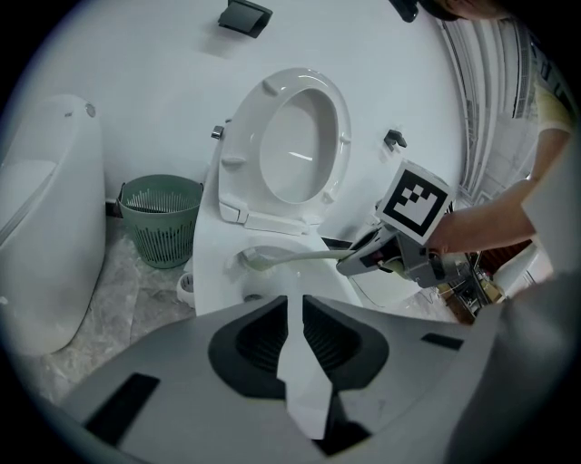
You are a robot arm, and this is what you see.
> From where this photo was taken, how far away is the spot at pixel (x=209, y=145)? Use cm. Reply in plain English.
50.3 centimeters from the camera.
> Compute the norm of the vector from the spot at pixel (x=419, y=262) to the spot at pixel (x=296, y=308). Use cm. Reply in plain English.
It's about 36.4 centimeters.
> closest to cam between the spot at pixel (x=296, y=308) and the spot at pixel (x=175, y=199)? Reply in plain English.
It looks like the spot at pixel (x=296, y=308) is nearer.
> From where this photo was taken, how far away is the spot at pixel (x=410, y=229)? Use cm. Reply in plain English.
11.6 centimeters or so.
> How far does the camera sit from the spot at pixel (x=263, y=296)? Use cm. Reply in plain English.
The camera is 45.2 centimeters from the spot at pixel (x=263, y=296).
> I'd like the distance from the camera to the spot at pixel (x=212, y=217). Use cm. Reply in plain English.
Looks like 29.5 centimeters.
> Looking at this photo, what's the depth of the spot at pixel (x=419, y=262)? Use cm. Reply in plain English.
It's roughly 12.5 centimeters from the lens.
> Tell me how far it is between the spot at pixel (x=175, y=199) and the spot at pixel (x=209, y=145). Use cm. Reply in plain English.
The distance is about 32.9 centimeters.
